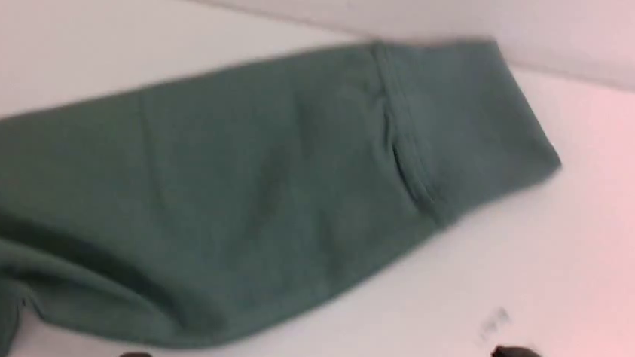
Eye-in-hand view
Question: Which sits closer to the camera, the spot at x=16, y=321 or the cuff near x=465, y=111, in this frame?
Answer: the spot at x=16, y=321

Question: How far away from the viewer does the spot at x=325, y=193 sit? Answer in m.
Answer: 0.297 m

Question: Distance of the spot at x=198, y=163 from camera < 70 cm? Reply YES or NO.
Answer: YES

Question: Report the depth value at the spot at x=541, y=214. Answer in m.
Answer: 0.291 m

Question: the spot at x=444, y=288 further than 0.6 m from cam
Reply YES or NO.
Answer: NO

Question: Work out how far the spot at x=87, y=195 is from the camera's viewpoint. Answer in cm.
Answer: 29.4 cm

